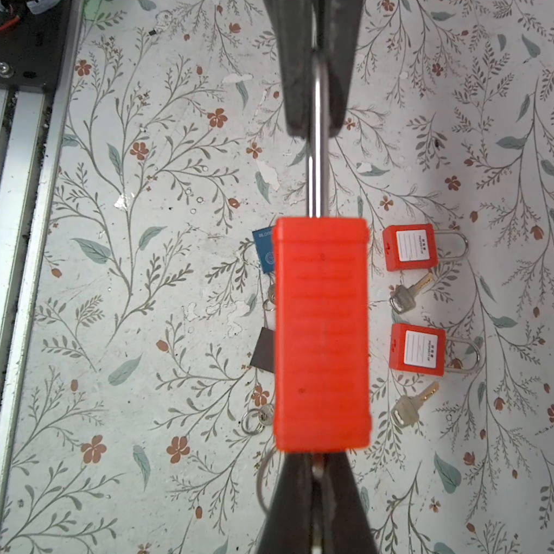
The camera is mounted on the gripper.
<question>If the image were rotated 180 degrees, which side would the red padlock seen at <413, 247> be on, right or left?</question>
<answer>left</answer>
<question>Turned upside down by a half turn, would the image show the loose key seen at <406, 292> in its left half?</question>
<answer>yes</answer>
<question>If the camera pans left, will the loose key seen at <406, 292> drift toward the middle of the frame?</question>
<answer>no</answer>
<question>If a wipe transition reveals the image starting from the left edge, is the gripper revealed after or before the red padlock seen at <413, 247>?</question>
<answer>before</answer>
